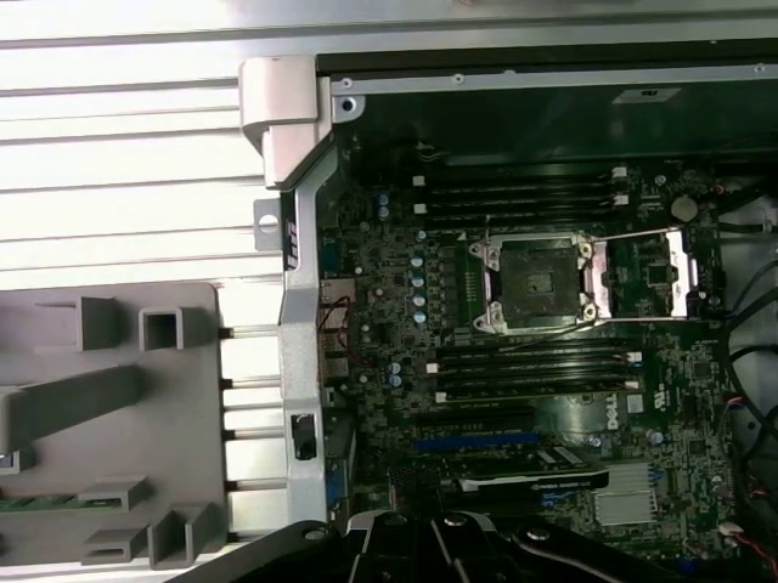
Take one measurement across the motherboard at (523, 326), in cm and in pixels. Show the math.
Physical size ≈ 25.8 cm
Edges: (519, 169), (529, 515)
Apparent size = √((529 − 519)² + (515 − 169)²) = 346 px
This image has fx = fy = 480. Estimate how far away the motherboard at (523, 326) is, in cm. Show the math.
Distance = focal length × physical size ÷ apparent size = 480 × 25.8 ÷ 346 = 35.8 cm
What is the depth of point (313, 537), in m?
0.098
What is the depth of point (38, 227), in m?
0.376
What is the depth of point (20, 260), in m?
0.376
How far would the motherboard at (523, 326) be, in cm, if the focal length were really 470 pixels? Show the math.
Distance = focal length × physical size ÷ apparent size = 470 × 25.8 ÷ 346 = 35.0 cm
